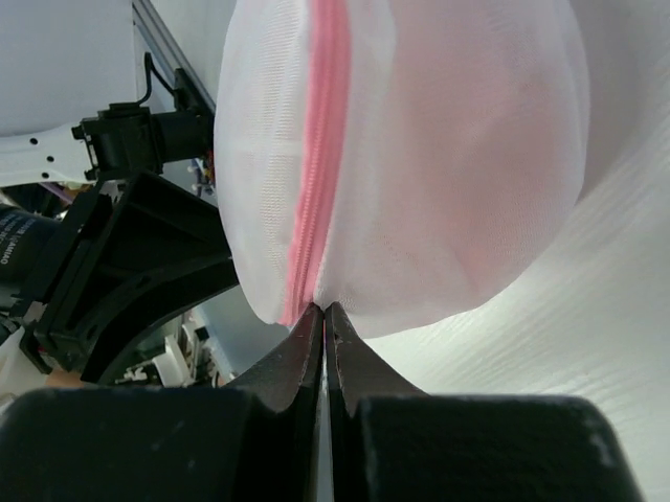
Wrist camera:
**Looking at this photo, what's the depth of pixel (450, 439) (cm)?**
I'd say 3.2 cm.

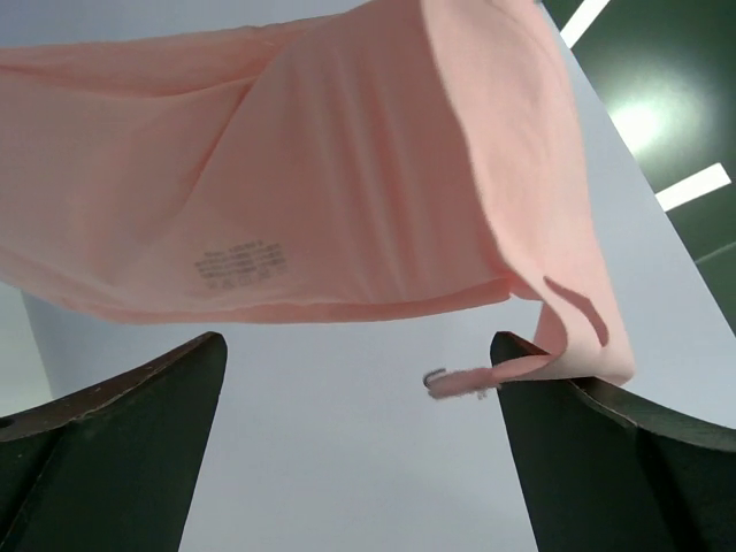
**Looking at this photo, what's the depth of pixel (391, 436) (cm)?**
I'd say 61.2 cm.

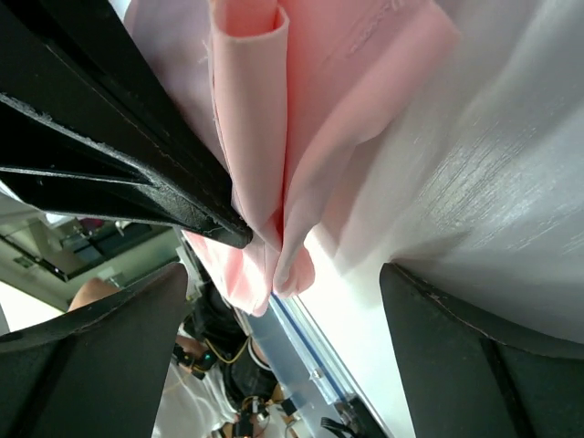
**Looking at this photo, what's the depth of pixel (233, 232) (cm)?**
I'd say 11.9 cm.

